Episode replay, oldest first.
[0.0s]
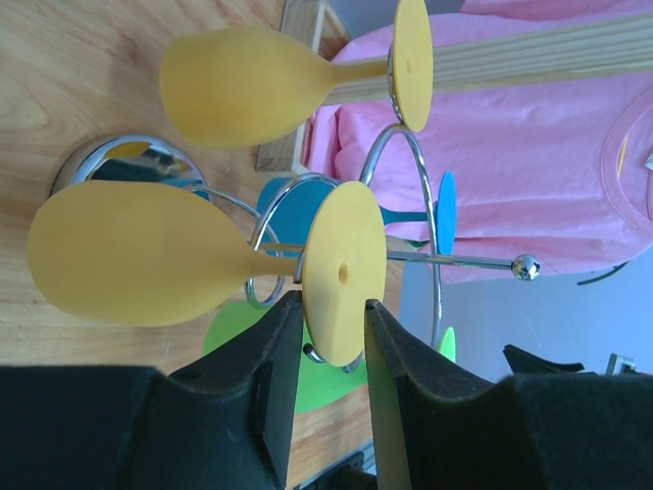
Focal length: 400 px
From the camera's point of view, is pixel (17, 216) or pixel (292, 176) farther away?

pixel (292, 176)

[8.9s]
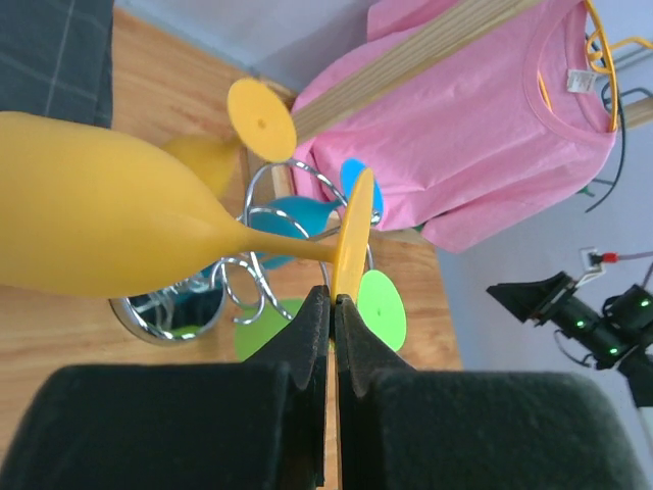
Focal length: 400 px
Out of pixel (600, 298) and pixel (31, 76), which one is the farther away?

pixel (600, 298)

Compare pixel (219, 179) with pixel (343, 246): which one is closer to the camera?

pixel (343, 246)

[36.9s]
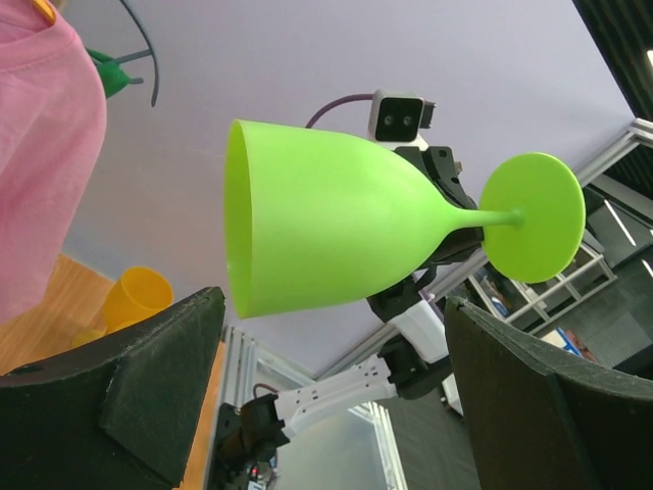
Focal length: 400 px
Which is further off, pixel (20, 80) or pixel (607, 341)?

pixel (607, 341)

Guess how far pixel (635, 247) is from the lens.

approximately 403.1 cm

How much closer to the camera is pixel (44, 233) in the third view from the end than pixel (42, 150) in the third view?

14.0 cm

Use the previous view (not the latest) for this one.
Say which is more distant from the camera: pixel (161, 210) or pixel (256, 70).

pixel (256, 70)

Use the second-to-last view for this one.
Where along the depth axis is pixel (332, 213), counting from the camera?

approximately 52.6 cm

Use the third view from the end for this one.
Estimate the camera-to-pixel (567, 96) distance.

approximately 52.2 cm

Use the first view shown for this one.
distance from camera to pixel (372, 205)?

approximately 17.7 cm

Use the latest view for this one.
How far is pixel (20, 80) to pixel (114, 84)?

approximately 19.3 cm

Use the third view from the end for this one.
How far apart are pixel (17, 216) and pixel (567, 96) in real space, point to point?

approximately 60.9 cm

